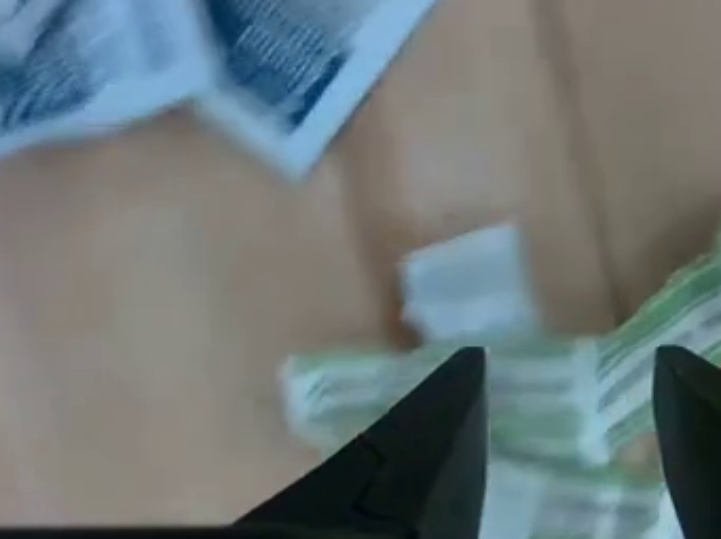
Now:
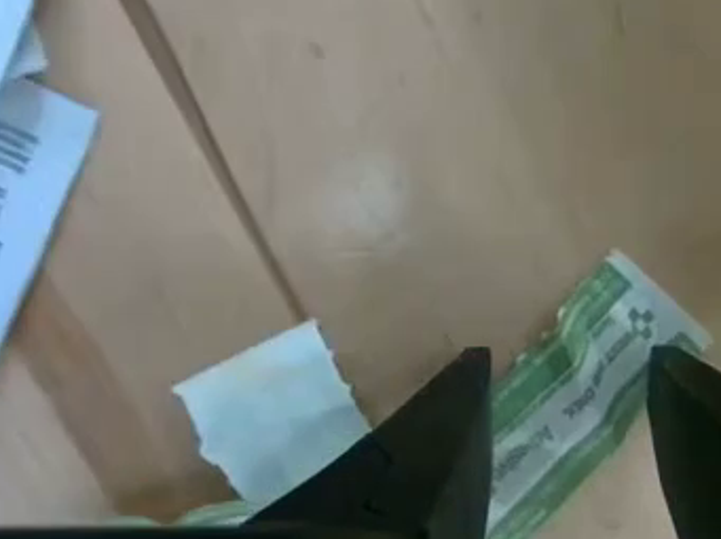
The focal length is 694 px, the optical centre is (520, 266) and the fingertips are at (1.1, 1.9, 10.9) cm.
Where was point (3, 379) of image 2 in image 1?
[318, 174]
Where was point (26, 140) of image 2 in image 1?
out of view
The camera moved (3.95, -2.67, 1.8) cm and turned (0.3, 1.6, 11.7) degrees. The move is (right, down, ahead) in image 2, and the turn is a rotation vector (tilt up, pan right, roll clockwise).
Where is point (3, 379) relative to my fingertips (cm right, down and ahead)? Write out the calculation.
In image 1: (318, 174)
Lens distortion: small
Corrected for the turn = (318, 174) rotated by (-0.3, -1.6, -11.7) degrees = (283, 222)
Parallax in x = 283 - 3 = 280 px
Pixels from centre = 283 - 520 = -237 px
Depth = (focal length * move right - pixels from centre * move ahead) / parallax = (694 * 3.95 - (-237) * 1.8) / 280 = (2741.3 - (-426.6)) / 280 = 3167.9 / 280 = 11.3 cm
Right of the camera ≈ -8.6 cm
Down from the camera ≈ 1.9 cm
Offset = (right, down, depth) - fingertips = (-8.6, 1.9, 11.3) - (1.1, 1.9, 10.9) = (-9.7, 0.0, 0.4) cm
Between the fingers? no
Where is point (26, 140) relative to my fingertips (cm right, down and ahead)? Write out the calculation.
In image 1: out of view, so can't triangulate
Depth ≈ 10.3 cm
Right of the camera = (x - centre x) * depth / focal length = (26 - 520) * 10.3 / 694 = -7.3 cm
Down from the camera = (y - centre y) * depth / focal length = (140 - 266) * 10.3 / 694 = -1.9 cm
Offset = (right, down, depth) - fingertips = (-7.3, -1.9, 10.3) - (1.1, 1.9, 10.9) = (-8.4, -3.8, -0.6) cm
Between the fingers? no
